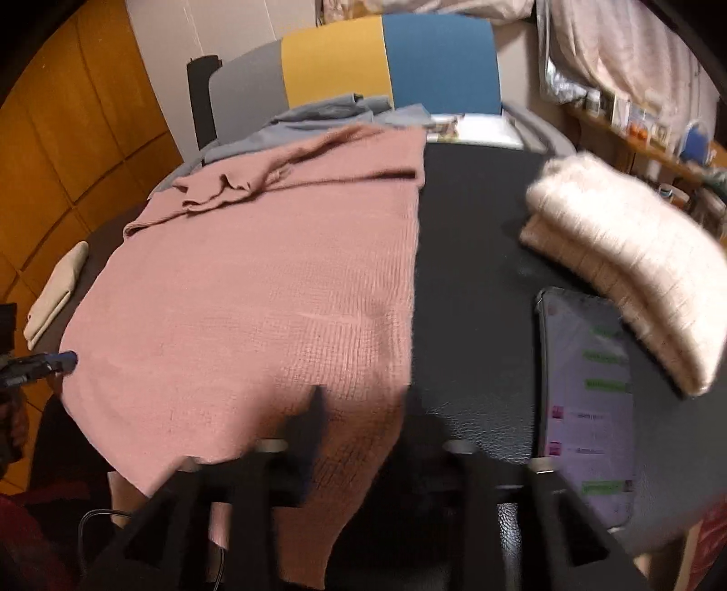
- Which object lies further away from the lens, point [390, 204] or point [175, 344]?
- Between point [390, 204] and point [175, 344], the one lying at greater depth is point [390, 204].
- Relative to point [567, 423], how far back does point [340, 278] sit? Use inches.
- Measured from the camera, point [340, 278] sits behind point [567, 423] by 3.4 inches.
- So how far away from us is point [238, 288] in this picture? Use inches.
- The distance between the lens and point [238, 288] is 8.4 inches.
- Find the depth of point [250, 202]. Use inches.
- The distance between the lens and point [250, 202] is 12.4 inches.
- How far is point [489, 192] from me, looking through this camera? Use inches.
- Relative to the camera, point [489, 192] sits at a depth of 10.7 inches.
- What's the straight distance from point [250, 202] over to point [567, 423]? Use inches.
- The distance separating point [250, 202] and point [567, 423] is roughly 15.2 inches.
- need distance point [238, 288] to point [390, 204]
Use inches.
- From point [238, 288] to point [390, 204] it is 6.3 inches.
